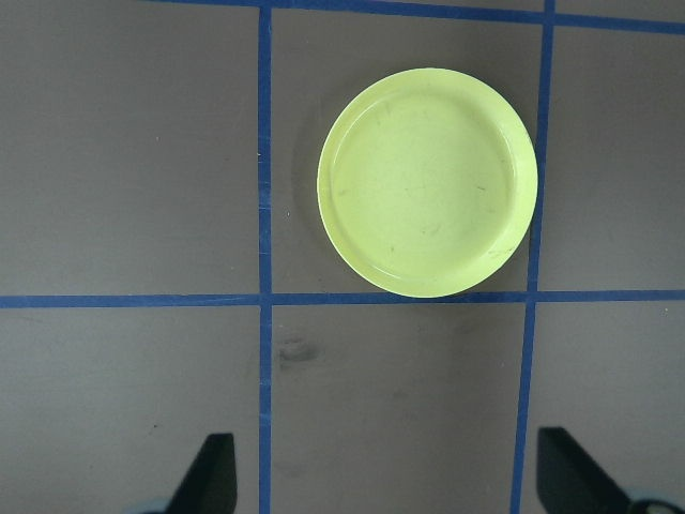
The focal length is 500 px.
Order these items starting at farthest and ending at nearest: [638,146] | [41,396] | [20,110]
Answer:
1. [638,146]
2. [41,396]
3. [20,110]

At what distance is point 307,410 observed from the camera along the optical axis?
43.8 cm

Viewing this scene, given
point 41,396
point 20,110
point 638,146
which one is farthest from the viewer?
point 638,146

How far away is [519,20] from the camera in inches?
16.27

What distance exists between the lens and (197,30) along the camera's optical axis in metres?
0.383

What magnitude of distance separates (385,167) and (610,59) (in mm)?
219

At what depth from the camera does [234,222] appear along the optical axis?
40.7cm

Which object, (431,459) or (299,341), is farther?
(431,459)

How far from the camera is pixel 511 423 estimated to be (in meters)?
0.465

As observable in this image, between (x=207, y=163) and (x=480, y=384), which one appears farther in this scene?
(x=480, y=384)

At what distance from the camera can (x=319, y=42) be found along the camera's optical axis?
15.58 inches

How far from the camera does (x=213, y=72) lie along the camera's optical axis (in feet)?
1.275

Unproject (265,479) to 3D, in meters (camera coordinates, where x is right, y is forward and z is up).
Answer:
(-0.072, 0.442, -0.199)

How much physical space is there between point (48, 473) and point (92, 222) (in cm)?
21.9

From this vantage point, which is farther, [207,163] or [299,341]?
[299,341]

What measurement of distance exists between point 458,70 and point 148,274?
1.007ft

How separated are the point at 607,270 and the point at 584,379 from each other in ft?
0.347

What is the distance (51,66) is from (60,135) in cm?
5.1

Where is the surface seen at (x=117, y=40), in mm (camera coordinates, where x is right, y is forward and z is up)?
(-175, 377, 165)

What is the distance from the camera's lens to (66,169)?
0.385 meters

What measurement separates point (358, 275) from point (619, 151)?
0.848ft

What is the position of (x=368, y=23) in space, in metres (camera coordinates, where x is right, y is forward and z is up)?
(0.018, 0.398, 0.188)

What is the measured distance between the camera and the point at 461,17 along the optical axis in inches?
16.03
